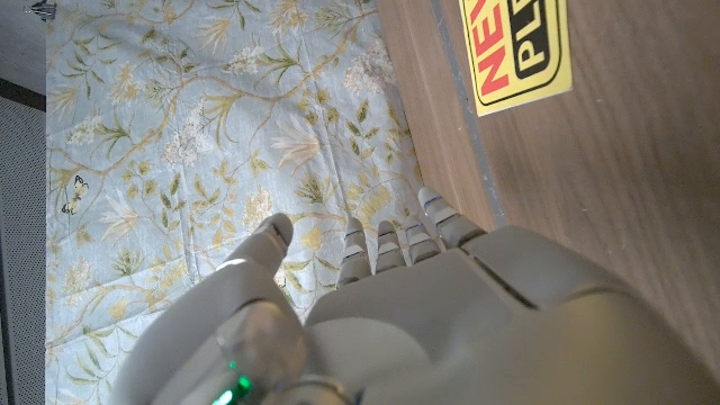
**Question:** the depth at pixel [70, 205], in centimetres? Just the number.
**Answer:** 57.8

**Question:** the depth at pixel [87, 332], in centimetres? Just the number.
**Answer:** 51.1

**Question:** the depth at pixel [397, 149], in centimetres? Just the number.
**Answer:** 49.1

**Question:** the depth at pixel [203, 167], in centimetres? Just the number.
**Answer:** 53.8

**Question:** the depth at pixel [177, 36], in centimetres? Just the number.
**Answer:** 61.5

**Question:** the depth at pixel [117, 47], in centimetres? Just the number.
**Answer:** 63.1

